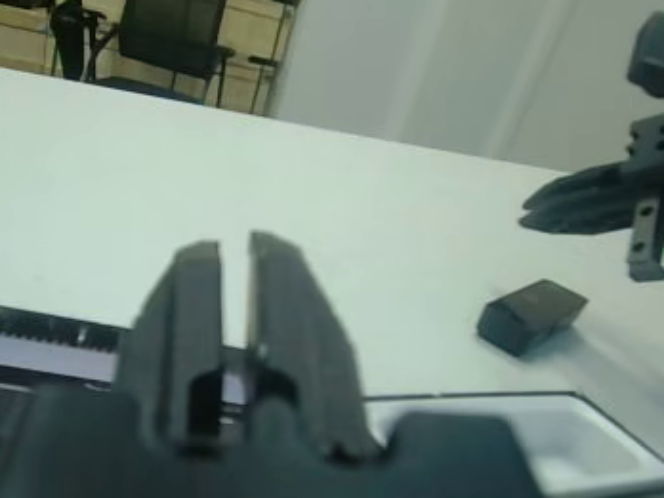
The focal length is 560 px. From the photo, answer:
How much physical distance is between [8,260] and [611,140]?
102.59 inches

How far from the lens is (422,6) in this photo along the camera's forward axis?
8.602ft

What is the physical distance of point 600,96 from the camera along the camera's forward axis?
256.5 cm

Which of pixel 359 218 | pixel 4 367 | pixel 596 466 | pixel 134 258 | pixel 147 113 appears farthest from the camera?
pixel 147 113

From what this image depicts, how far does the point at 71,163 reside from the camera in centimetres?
35.3

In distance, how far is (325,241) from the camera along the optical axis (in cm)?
36.4

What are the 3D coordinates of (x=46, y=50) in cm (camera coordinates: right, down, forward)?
(-109.9, -77.6, 209.7)

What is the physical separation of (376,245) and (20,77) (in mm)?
405

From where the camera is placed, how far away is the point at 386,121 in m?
2.765

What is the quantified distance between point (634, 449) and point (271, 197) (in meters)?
0.277

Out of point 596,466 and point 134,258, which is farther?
point 134,258

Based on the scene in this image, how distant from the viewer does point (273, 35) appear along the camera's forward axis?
2.519 meters

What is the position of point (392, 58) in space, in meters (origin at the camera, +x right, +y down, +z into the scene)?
(0.253, -0.841, 2.667)

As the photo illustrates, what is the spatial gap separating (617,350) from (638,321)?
0.069 m

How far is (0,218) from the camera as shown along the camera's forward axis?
9.98 inches

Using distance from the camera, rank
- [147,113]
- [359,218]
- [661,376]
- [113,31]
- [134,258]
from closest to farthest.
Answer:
[134,258] → [661,376] → [359,218] → [147,113] → [113,31]

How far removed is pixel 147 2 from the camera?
6.961 feet

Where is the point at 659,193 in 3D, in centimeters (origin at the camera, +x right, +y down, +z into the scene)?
(15.6, -2.6, 30.8)

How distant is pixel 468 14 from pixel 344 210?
2528 millimetres

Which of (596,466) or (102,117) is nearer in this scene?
(596,466)

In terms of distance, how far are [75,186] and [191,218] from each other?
7.3 centimetres

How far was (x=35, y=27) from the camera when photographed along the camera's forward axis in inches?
81.02

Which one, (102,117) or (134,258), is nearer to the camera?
(134,258)
